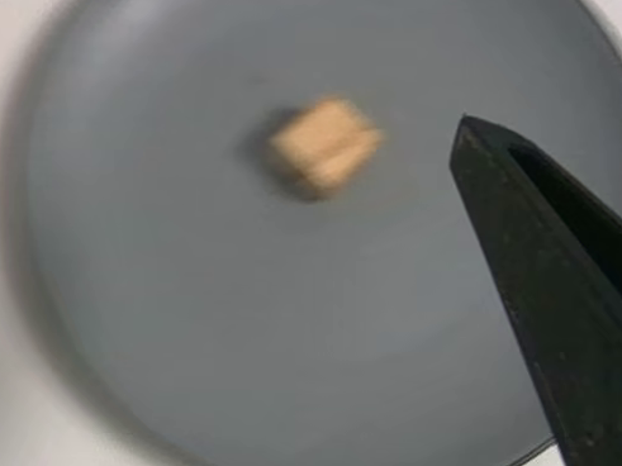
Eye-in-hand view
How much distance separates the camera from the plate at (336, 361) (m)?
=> Its depth is about 0.305 metres.
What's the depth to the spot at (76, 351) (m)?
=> Estimated at 0.302 metres.
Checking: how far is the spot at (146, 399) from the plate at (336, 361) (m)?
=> Roughly 0.069 metres in a straight line.
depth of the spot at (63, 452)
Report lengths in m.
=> It's about 0.295 metres away.
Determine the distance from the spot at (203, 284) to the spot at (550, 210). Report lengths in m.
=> It's about 0.210 metres.
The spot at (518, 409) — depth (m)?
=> Estimated at 0.297 metres.
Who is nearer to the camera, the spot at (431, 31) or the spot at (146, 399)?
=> That would be the spot at (146, 399).
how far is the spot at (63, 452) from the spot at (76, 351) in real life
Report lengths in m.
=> It's about 0.036 metres.
